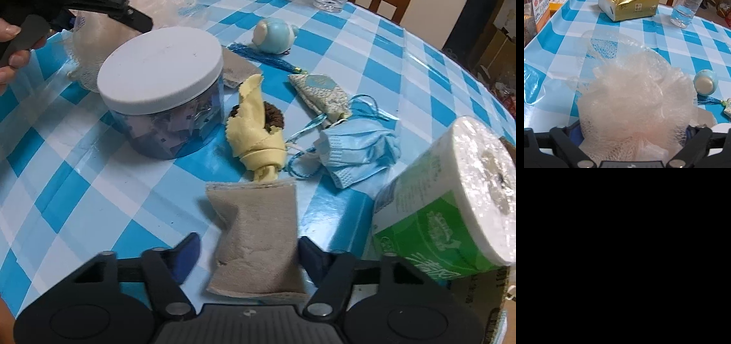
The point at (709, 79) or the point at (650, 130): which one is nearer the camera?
The point at (650, 130).
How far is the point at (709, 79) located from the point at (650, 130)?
16.8 cm.
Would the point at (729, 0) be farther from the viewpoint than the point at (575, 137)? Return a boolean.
True
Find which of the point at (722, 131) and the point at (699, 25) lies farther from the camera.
The point at (699, 25).
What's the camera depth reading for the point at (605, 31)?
32.5 cm.
